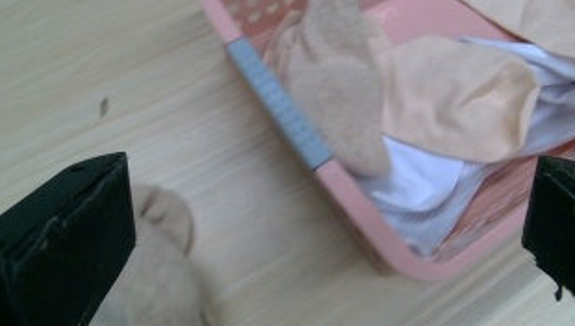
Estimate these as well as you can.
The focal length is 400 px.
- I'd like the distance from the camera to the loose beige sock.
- 21.3 centimetres.
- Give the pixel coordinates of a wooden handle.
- Not visible.
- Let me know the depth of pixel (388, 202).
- 23.1 centimetres.
